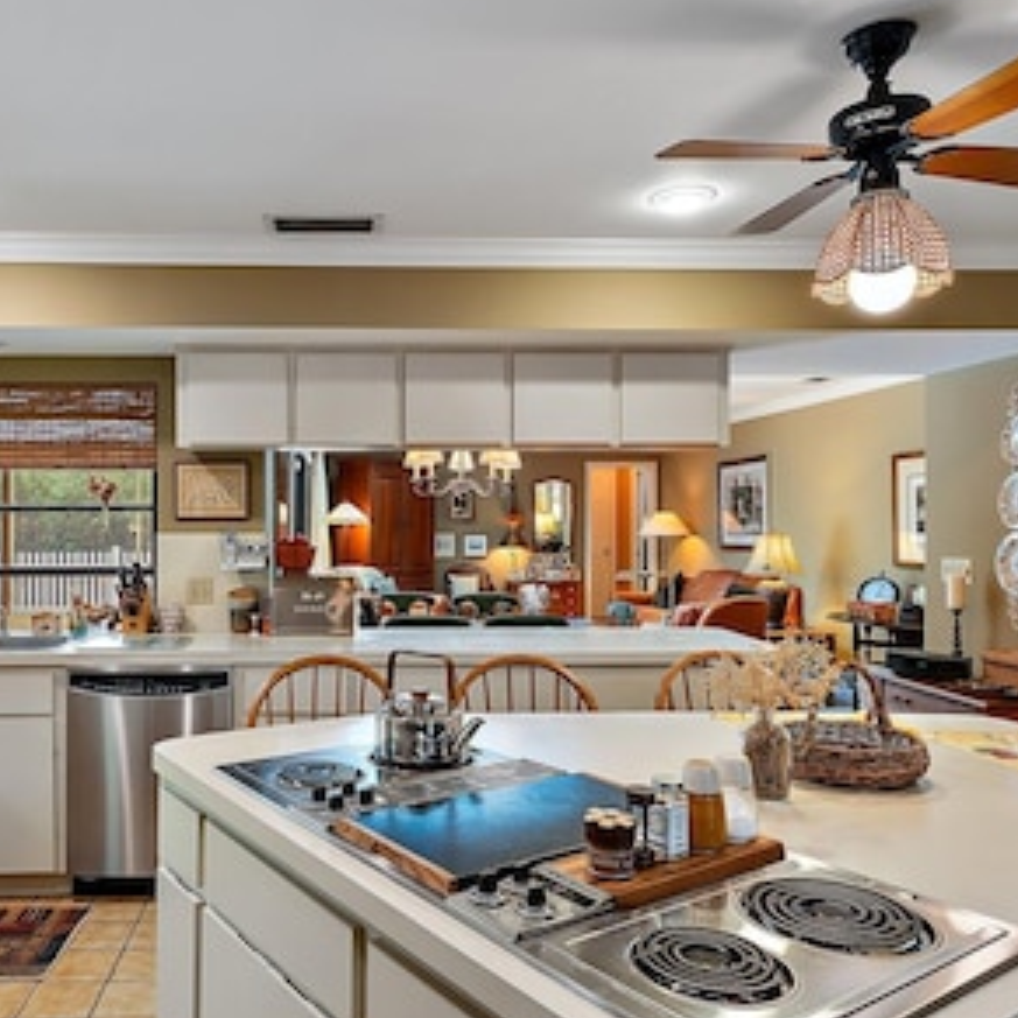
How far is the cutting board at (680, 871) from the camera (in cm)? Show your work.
Edges: (553, 881), (785, 857)
Real size ≈ 31.1 cm
Size in the image = √((785 - 553)² + (881 - 857)²) = 233 px
Focal length ≈ 960 px
Distance from the camera = focal length × real size / size in the image = 960 × 31.1 / 233 = 128.1 cm
